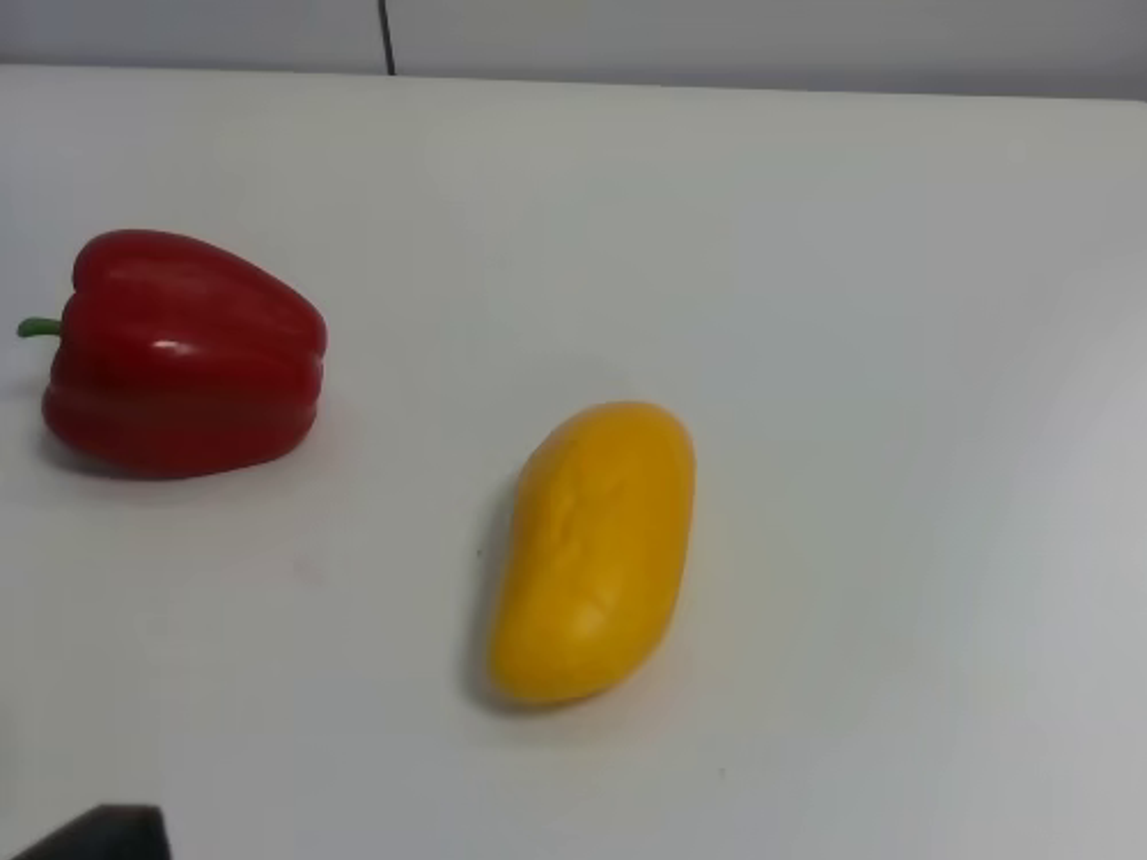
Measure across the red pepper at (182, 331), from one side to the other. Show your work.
Real size ≈ 8.0 cm
Edge pixels: (128, 468), (216, 249)
Size in pixels = √((216 - 128)² + (468 - 249)²) = 236 px
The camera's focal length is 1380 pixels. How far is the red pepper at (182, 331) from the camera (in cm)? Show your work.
Depth = focal length × real size / size in pixels = 1380 × 8.0 / 236 = 46.8 cm
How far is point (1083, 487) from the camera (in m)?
0.51
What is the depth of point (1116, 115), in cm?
66.8
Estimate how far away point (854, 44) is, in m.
0.67
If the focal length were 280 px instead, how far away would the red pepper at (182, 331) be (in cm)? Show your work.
Depth = focal length × real size / size in pixels = 280 × 8.0 / 236 = 9.5 cm
